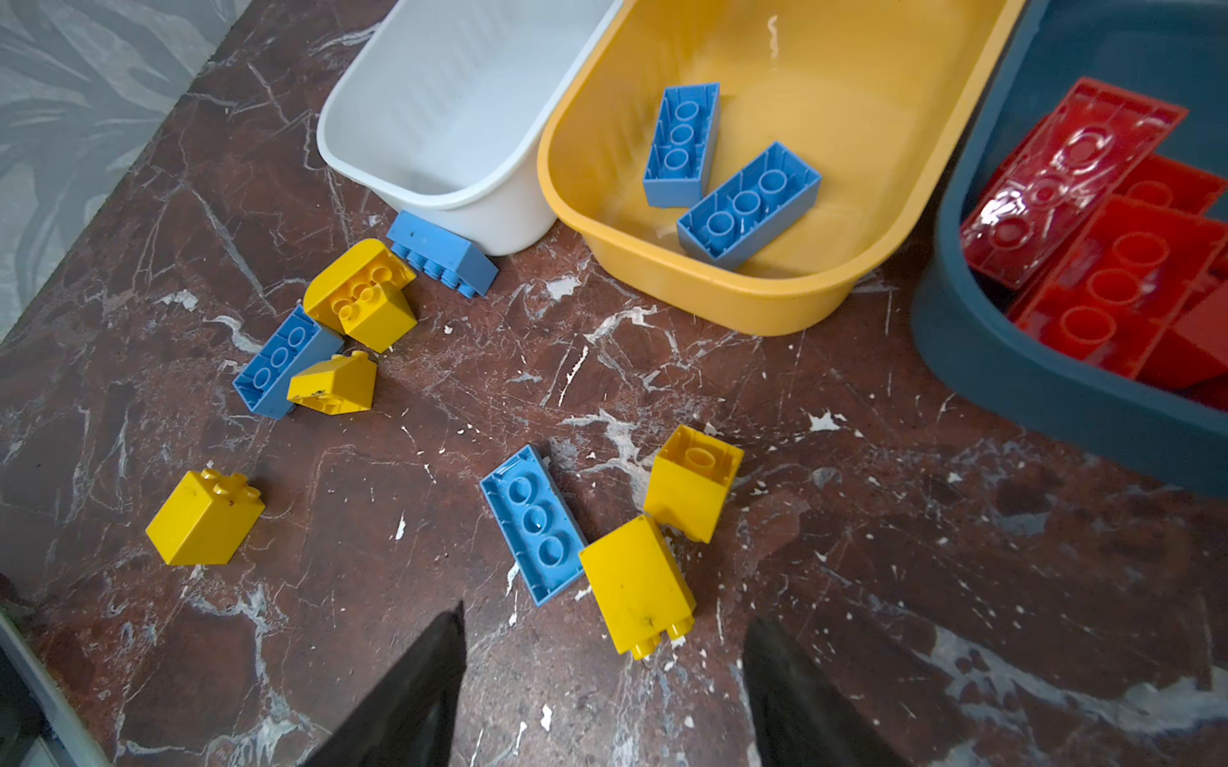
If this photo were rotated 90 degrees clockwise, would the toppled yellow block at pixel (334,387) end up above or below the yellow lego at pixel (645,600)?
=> above
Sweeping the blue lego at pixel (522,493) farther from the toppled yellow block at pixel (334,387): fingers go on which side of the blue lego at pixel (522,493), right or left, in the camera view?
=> left
